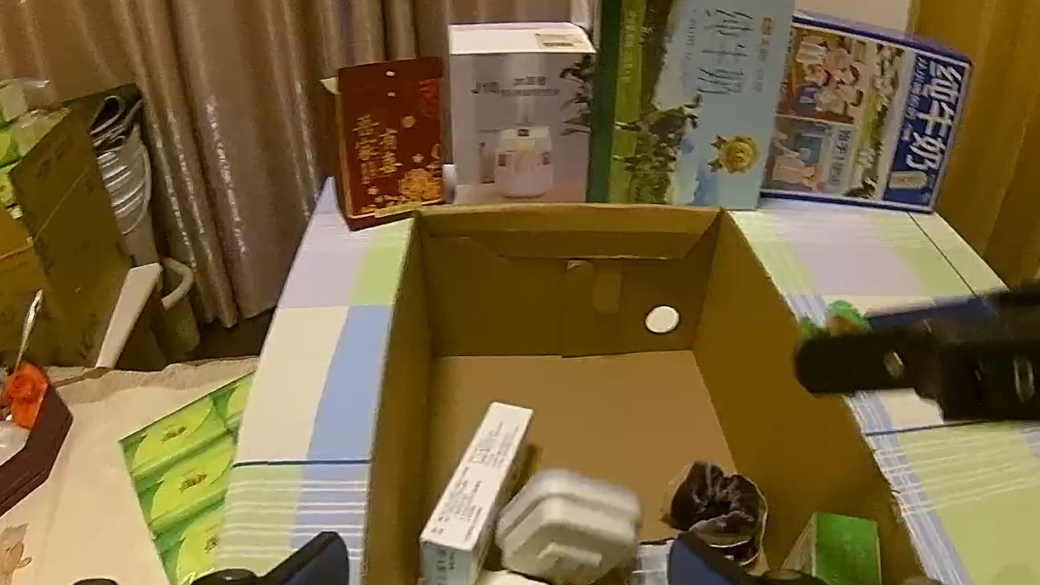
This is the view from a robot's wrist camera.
Out of the white appliance box at (517, 113) and the dark scrunchie, the one further from the camera is the white appliance box.
In this image, the depth of the green milk carton at (687, 88) is roughly 22.4 in.
Along the camera's viewing axis, the long white carton at (475, 495) is 12.8 in out.
The physical width of the white charger plug comes out to 2.8 in.
Looking through the camera, the white charger plug is about 11.8 in away.
Of the open cardboard box at (772, 325) and the green packet, the more remote from the camera is the open cardboard box.
